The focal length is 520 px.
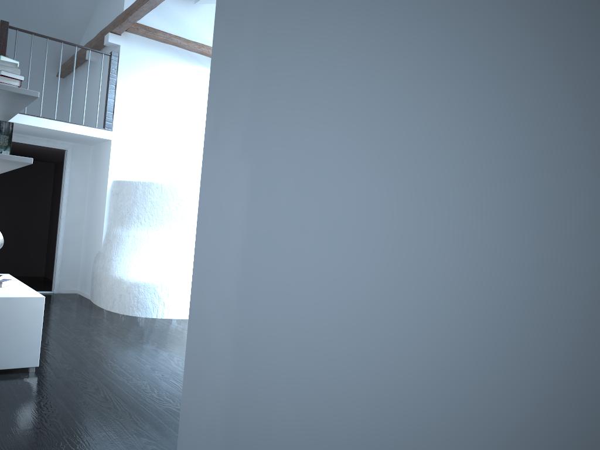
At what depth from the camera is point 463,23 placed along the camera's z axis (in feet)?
1.56

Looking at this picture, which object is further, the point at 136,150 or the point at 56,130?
the point at 136,150

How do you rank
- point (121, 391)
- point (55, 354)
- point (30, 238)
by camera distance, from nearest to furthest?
point (121, 391), point (55, 354), point (30, 238)

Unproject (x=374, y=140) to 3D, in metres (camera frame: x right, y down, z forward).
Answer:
(0.08, -0.09, 0.55)

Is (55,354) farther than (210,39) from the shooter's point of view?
No

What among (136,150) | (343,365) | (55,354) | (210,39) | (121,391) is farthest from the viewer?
(210,39)

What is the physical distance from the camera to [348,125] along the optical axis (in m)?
0.59

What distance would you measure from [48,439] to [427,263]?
100 inches

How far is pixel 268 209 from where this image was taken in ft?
2.31

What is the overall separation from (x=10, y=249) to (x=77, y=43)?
11.9 ft

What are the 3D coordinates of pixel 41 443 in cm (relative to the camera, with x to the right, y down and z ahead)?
(-119, 101, 239)

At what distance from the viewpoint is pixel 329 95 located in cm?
62

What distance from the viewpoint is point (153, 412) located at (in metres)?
2.92

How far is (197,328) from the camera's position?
0.84 meters

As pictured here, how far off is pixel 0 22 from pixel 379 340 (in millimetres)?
6902

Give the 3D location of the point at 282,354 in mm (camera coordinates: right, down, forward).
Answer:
(-22, 162, 653)

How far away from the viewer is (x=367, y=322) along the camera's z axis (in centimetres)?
54

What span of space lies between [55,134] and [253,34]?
22.0 feet

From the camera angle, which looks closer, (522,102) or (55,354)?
(522,102)

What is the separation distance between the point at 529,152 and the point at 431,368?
207mm

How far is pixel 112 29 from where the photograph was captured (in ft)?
21.8

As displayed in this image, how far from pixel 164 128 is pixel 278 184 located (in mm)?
6867

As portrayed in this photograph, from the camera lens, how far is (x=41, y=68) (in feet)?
28.8
